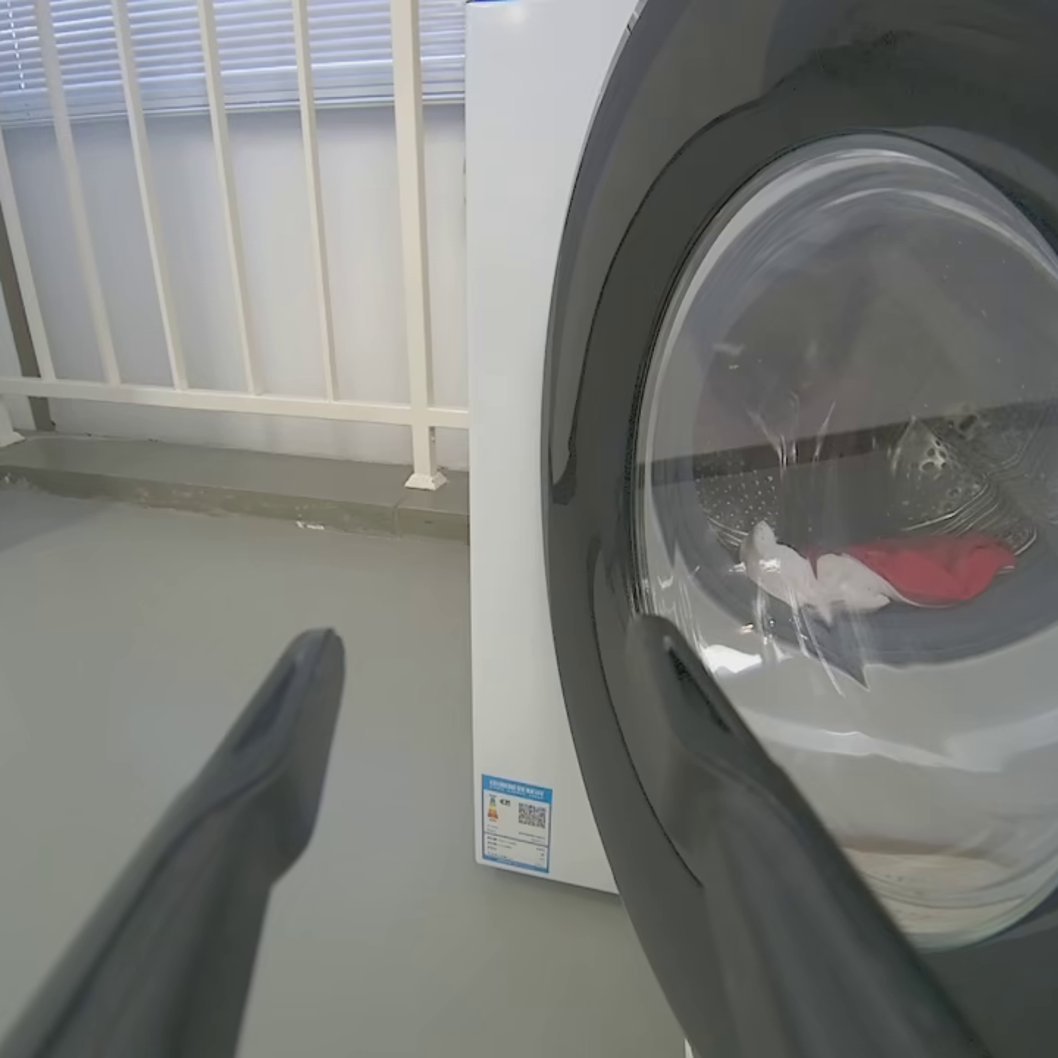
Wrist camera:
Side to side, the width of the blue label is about 6.3 centimetres.
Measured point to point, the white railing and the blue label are 99.7 centimetres apart.
